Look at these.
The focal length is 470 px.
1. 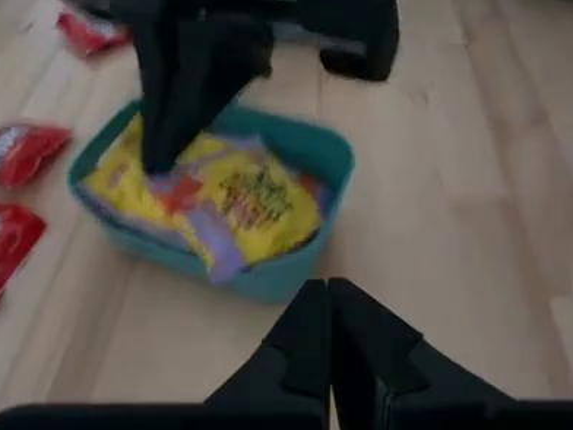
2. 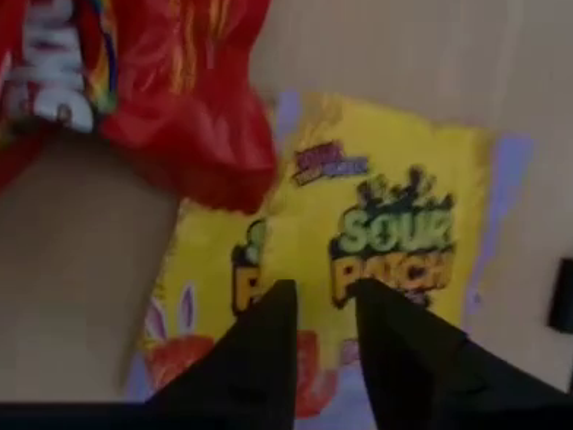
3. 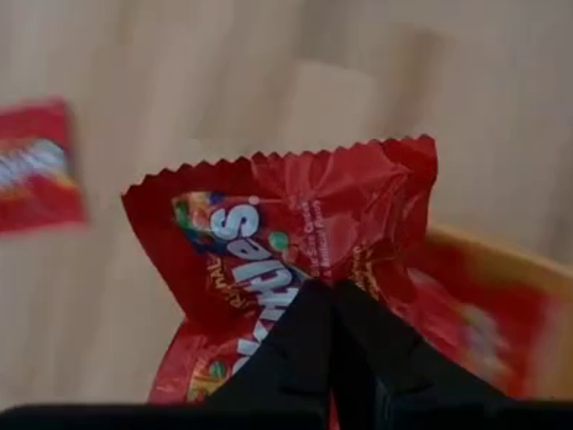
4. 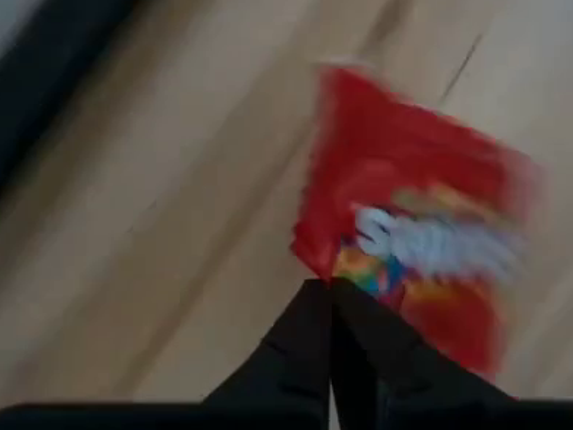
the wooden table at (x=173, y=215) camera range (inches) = 5
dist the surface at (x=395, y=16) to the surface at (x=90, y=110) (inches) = 4
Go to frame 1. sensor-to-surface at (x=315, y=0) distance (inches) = 7
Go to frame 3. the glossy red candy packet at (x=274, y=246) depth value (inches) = 4
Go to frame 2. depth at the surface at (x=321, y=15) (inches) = 5
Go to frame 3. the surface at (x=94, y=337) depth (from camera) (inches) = 10
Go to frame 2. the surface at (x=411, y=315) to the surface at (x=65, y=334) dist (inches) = 3
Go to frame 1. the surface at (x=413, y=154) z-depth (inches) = 14
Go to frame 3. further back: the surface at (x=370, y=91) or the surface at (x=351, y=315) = surface at (x=370, y=91)
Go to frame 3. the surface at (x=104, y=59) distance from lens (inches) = 10
